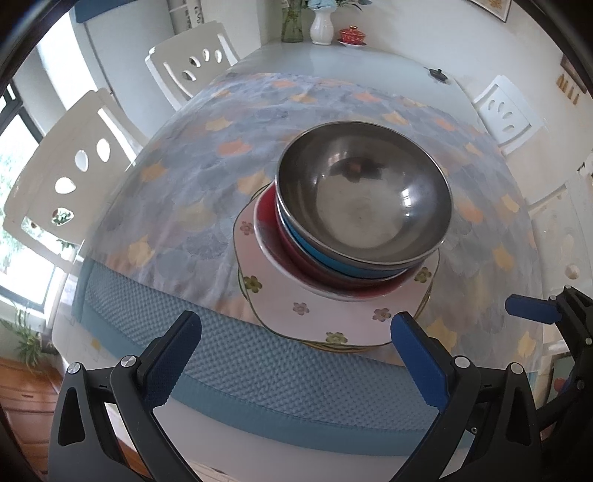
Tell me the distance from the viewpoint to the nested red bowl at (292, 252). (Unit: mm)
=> around 139 millimetres
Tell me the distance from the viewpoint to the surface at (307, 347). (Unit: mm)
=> around 206 millimetres
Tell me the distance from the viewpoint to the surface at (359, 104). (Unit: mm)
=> around 378 millimetres
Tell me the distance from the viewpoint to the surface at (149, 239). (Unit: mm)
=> around 257 millimetres
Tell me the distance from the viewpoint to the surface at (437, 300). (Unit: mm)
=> around 220 millimetres
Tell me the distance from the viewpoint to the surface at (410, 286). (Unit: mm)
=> around 176 millimetres
